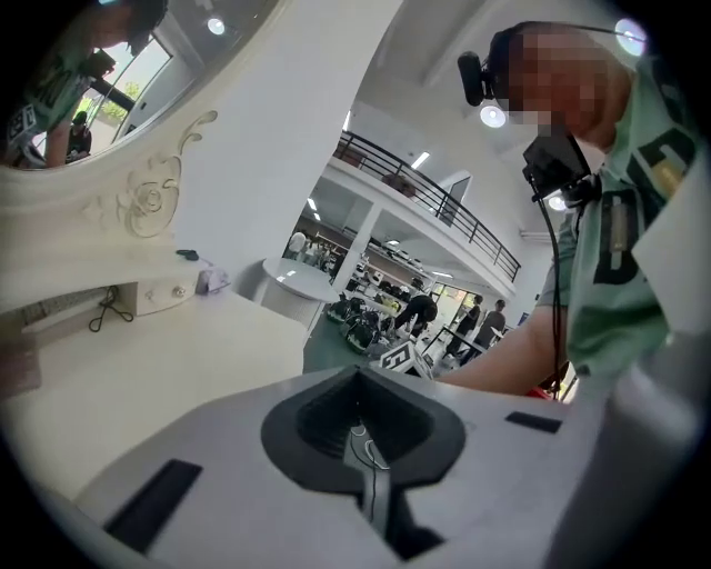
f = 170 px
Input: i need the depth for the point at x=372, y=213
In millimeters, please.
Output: 3709
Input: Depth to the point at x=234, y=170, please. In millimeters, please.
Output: 408
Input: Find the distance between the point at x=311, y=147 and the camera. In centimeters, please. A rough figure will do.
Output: 94
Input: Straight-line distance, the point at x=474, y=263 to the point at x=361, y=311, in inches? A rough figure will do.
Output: 143
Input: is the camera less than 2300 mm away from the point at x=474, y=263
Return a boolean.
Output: False
